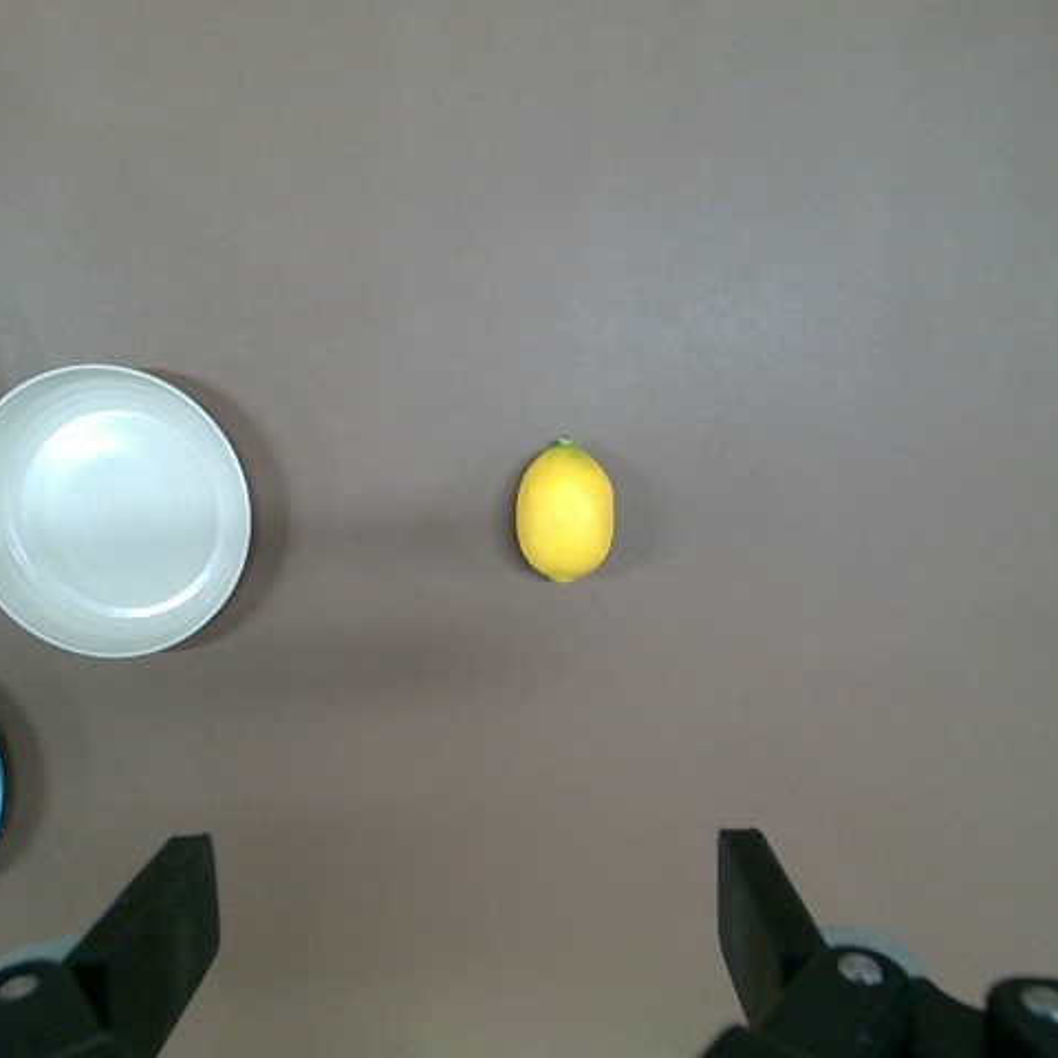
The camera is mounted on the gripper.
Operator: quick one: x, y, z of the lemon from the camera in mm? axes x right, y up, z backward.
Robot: 26, 26, -527
